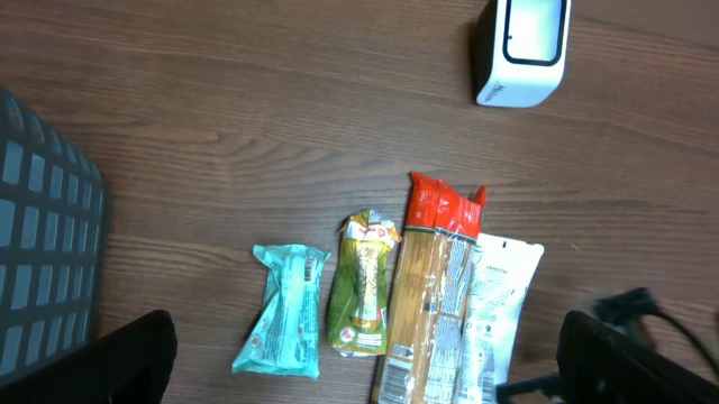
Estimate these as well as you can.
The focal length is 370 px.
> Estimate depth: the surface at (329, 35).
approximately 17.6in
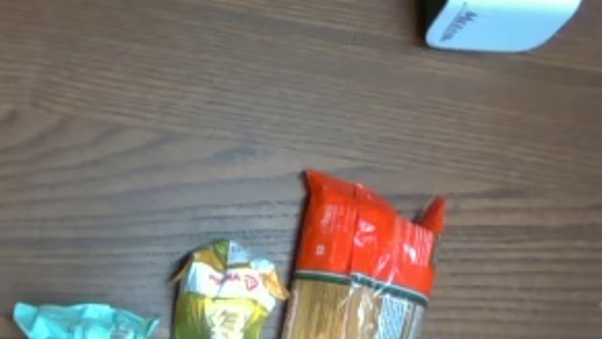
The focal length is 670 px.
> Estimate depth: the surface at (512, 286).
approximately 18.0in
